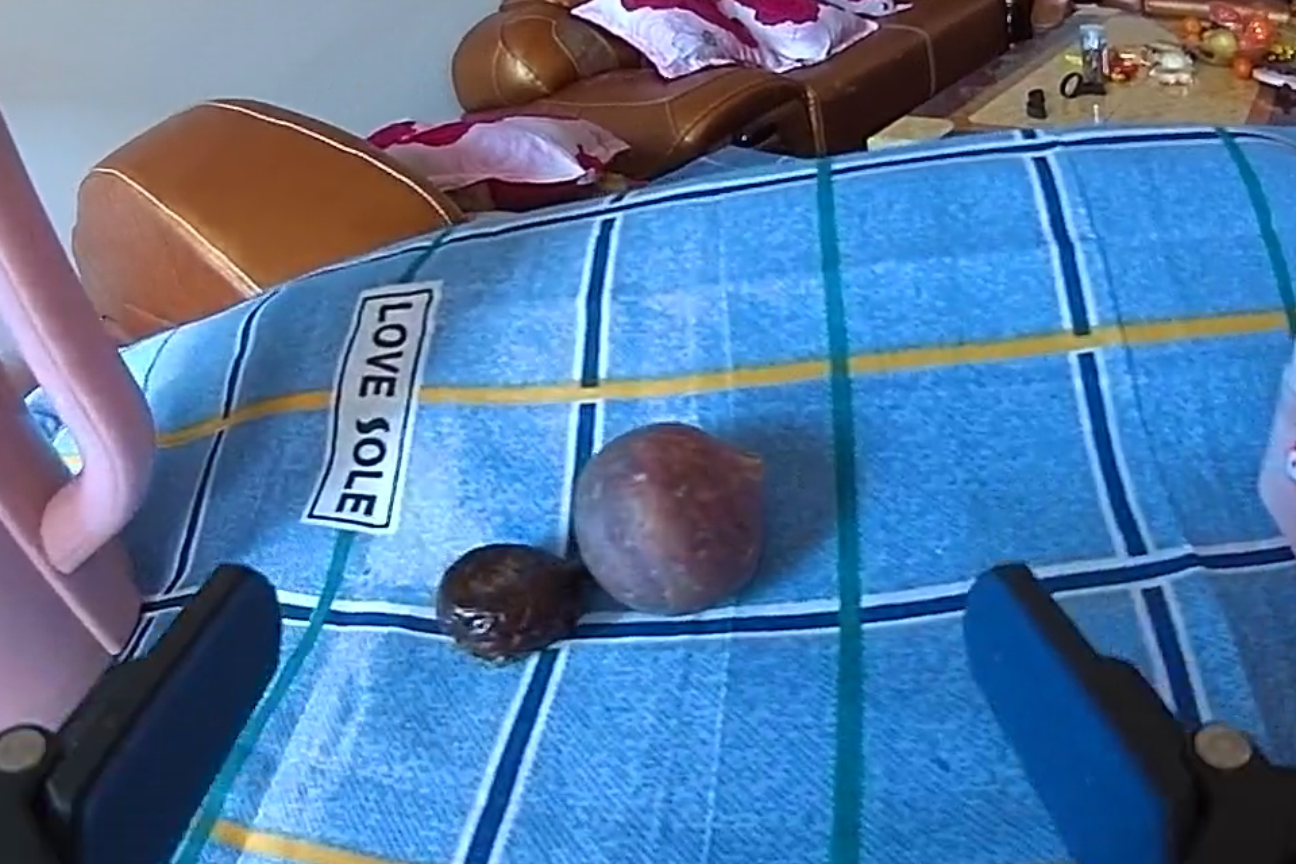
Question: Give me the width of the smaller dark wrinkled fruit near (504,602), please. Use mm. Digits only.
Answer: 39

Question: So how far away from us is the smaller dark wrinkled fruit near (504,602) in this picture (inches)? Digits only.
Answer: 7.9

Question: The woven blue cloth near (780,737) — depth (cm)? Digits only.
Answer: 16.8

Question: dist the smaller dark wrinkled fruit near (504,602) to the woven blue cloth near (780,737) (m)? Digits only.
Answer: 0.076

